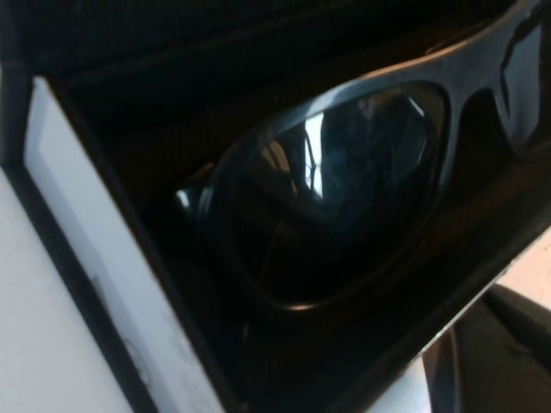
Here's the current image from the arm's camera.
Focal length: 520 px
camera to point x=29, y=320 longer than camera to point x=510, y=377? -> Yep
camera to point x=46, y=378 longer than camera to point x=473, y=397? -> Yep
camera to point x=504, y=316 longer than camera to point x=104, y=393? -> Nope
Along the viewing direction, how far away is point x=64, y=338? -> Approximately 4.8 inches
